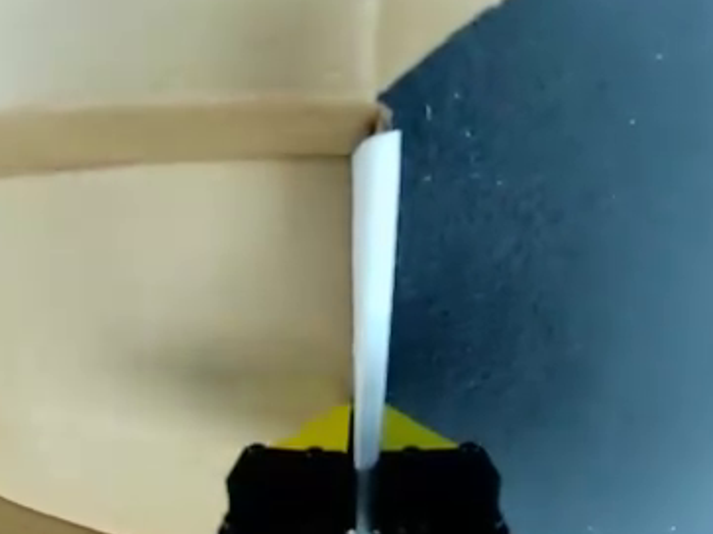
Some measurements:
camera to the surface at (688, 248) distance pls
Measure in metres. 0.101 m
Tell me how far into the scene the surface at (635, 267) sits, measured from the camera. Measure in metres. 0.101 m
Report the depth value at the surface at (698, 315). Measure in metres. 0.106 m
